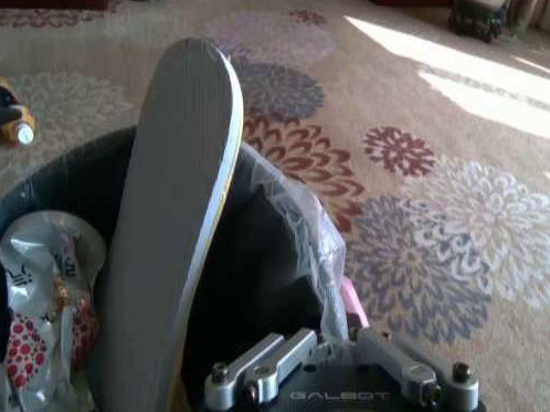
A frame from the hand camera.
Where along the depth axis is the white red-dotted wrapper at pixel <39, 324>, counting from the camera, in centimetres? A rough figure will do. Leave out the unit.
21
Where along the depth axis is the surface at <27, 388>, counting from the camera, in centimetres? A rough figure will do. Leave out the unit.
20
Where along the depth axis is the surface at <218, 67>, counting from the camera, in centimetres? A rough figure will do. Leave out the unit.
19
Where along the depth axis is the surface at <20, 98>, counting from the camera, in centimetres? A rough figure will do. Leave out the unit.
104
